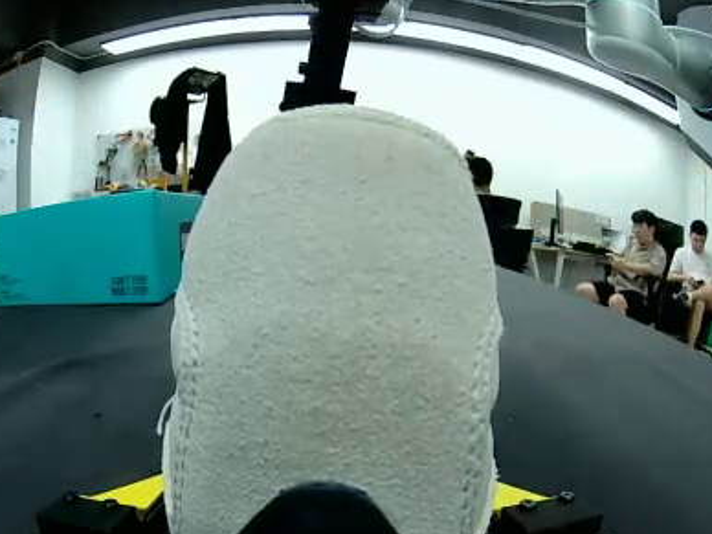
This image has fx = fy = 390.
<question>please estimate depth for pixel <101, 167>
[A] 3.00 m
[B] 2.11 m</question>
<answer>[A] 3.00 m</answer>
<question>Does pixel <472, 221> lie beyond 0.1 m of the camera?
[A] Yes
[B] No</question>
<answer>[B] No</answer>
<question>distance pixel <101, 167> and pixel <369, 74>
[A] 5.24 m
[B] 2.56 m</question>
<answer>[B] 2.56 m</answer>
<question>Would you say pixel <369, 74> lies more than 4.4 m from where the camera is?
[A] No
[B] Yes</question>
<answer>[A] No</answer>
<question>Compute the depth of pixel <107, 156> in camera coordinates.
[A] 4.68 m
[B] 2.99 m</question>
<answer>[B] 2.99 m</answer>
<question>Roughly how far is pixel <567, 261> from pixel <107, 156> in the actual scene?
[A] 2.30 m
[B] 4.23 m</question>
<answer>[B] 4.23 m</answer>
